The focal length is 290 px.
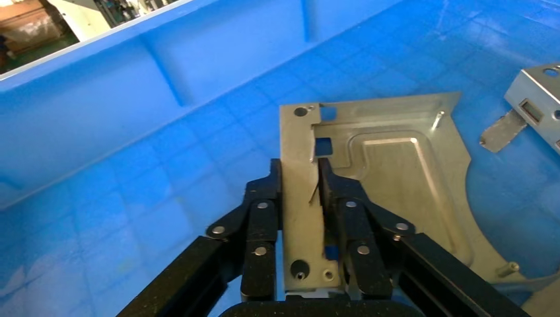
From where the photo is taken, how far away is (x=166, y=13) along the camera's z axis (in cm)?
16.5

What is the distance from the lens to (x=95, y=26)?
1.811m

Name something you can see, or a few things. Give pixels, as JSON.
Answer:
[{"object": "bracket", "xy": [397, 164]}]

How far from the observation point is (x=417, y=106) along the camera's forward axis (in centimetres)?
18.3

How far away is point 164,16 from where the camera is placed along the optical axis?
16.5 centimetres
